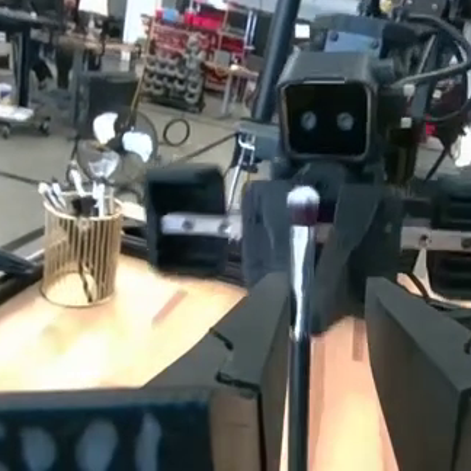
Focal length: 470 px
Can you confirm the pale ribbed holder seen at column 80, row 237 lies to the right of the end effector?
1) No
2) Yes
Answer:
1
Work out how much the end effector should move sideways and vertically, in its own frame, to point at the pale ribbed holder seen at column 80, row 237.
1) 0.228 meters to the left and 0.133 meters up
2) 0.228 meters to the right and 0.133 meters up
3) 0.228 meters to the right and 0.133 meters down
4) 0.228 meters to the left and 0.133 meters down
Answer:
4
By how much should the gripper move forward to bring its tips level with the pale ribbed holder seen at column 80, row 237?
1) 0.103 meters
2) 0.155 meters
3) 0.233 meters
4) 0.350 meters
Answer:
4
